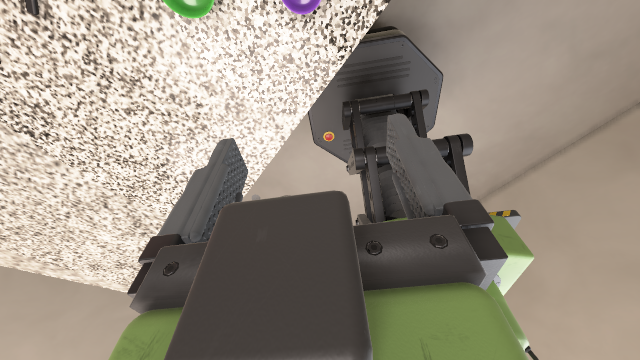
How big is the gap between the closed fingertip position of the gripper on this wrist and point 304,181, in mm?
1386

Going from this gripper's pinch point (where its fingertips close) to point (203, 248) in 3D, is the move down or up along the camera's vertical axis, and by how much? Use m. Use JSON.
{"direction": "down", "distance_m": 0.044}

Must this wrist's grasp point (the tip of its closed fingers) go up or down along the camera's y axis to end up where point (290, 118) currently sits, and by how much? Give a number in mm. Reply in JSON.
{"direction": "up", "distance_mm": 88}

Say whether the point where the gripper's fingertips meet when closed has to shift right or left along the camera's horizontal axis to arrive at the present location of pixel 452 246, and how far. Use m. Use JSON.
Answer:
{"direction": "right", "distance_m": 0.041}

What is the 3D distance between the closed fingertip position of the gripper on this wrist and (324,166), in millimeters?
1308

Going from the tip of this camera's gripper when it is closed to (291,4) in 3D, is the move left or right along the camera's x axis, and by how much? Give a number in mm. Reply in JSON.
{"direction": "left", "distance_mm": 32}

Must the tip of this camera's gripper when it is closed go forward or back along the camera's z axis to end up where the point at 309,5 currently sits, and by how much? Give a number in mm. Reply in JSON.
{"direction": "forward", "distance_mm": 158}

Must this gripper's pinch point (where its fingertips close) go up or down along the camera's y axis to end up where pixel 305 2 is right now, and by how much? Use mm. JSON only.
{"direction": "up", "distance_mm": 210}

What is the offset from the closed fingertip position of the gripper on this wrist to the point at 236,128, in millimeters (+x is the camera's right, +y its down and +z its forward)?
(-149, -72, 288)

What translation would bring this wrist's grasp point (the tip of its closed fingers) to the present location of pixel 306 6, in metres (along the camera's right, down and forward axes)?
(-0.013, -0.205, 0.159)

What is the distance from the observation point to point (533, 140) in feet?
4.519

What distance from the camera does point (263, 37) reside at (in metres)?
0.349

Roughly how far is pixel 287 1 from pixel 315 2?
3.6 centimetres

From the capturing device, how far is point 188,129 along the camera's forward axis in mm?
443

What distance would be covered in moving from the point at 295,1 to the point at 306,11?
0.075 ft

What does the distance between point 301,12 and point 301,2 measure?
18 mm

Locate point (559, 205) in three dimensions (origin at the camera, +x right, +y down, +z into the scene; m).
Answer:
(1.312, 0.140, 1.320)

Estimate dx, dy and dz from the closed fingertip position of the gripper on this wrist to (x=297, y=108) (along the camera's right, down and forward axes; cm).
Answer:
(-3.5, -10.3, 26.5)

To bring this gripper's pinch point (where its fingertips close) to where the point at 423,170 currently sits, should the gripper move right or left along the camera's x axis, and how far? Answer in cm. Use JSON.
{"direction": "right", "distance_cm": 4.9}

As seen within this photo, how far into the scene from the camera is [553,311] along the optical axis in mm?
1162
